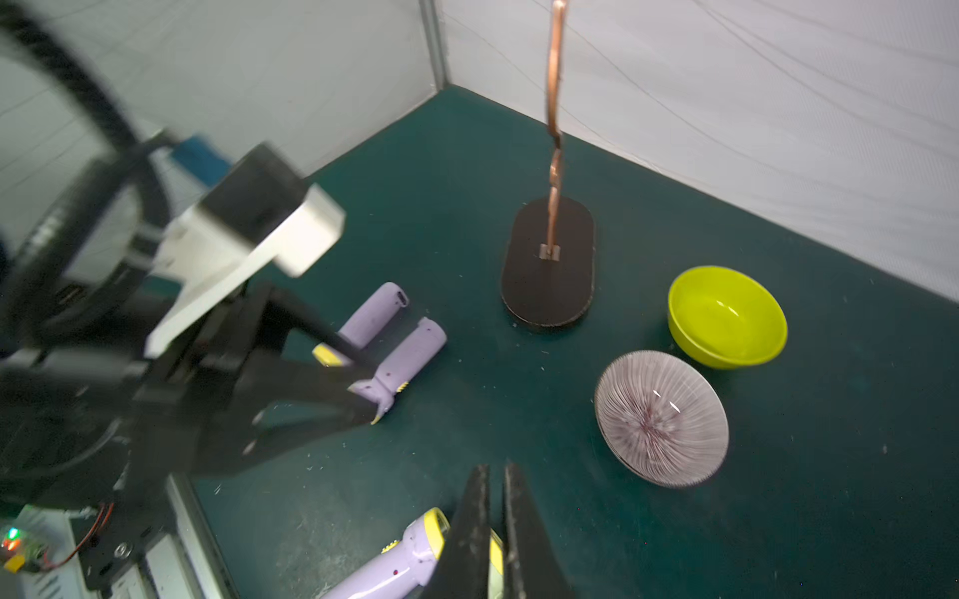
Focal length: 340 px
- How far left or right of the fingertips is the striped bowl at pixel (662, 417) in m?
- 0.174 m to the right.
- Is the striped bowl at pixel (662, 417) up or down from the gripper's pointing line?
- Down.
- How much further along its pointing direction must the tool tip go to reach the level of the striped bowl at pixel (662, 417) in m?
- 0.196 m.
